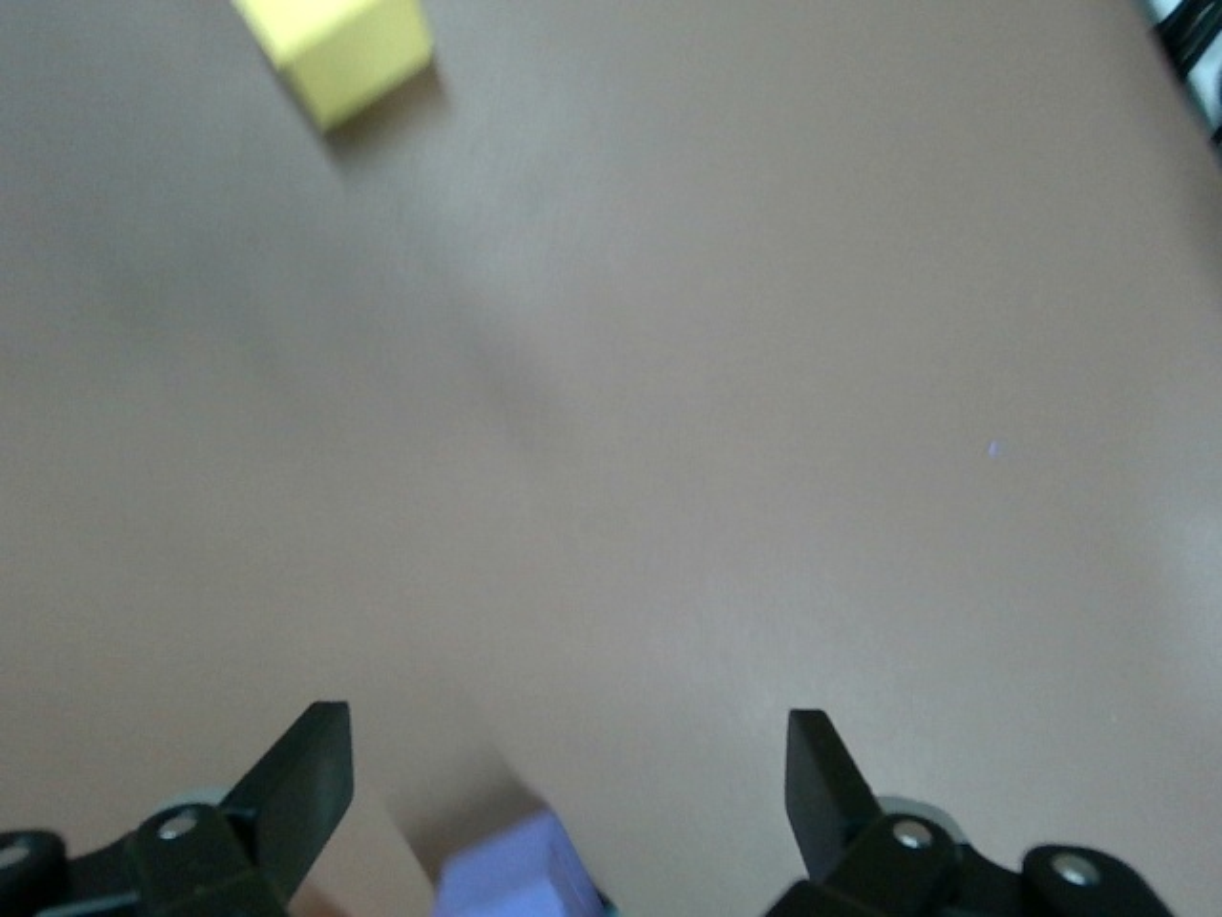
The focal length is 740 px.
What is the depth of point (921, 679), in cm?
37.4
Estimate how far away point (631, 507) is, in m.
0.364
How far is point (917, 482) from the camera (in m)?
0.372
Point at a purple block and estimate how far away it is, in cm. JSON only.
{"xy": [520, 874], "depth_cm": 31.8}
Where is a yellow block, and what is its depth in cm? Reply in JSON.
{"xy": [340, 52], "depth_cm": 31.1}
